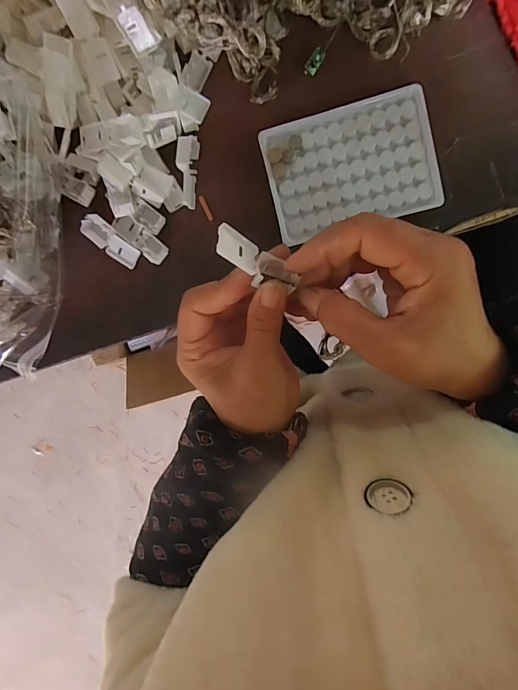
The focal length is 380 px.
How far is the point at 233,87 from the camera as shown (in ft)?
1.02

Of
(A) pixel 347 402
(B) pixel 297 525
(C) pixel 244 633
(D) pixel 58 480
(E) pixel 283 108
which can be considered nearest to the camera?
(C) pixel 244 633

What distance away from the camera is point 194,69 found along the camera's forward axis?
31.0cm

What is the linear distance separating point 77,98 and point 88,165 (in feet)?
0.16

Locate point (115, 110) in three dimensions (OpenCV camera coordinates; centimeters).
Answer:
(-11.7, -19.1, 31.1)

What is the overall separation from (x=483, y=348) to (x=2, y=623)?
5.768 ft

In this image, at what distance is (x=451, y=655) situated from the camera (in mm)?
141

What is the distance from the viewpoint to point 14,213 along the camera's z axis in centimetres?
26.8

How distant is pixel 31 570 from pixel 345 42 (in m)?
1.62

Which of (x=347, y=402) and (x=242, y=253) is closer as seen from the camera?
(x=242, y=253)

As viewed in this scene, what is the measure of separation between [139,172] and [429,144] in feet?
0.75

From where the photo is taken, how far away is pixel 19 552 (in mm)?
1262

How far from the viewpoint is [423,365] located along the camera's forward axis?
198mm

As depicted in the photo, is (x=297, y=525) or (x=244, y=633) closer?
(x=244, y=633)

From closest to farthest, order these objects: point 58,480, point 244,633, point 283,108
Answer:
point 244,633, point 283,108, point 58,480

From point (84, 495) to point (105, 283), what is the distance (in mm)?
1041

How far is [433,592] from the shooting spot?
16.0 cm

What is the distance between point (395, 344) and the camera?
196mm

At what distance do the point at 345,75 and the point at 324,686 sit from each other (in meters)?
0.40

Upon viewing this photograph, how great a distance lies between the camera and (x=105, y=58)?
0.29 m

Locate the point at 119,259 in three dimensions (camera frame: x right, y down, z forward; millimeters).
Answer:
(-123, -75, 336)

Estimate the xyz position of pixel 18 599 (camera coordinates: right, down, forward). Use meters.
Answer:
(-0.814, 0.863, 1.289)

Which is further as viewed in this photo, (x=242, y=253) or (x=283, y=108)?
(x=283, y=108)
